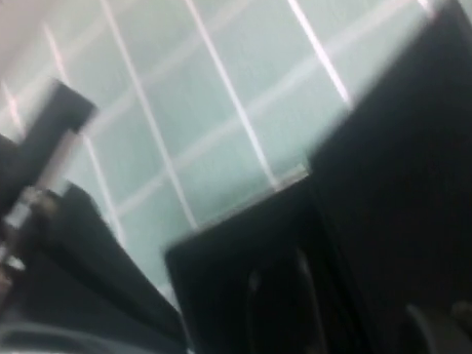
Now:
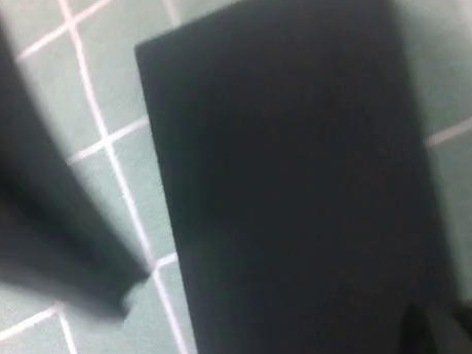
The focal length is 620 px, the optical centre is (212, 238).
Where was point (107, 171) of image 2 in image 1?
hidden
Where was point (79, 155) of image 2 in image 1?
hidden
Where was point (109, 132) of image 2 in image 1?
hidden
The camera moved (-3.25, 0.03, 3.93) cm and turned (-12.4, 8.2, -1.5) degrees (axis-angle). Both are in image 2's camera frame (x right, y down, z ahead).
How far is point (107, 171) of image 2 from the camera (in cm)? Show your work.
In image 1: hidden, so can't triangulate
Depth ~ 25.9 cm
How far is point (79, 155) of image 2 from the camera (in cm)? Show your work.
In image 1: hidden, so can't triangulate
Depth ~ 26.4 cm
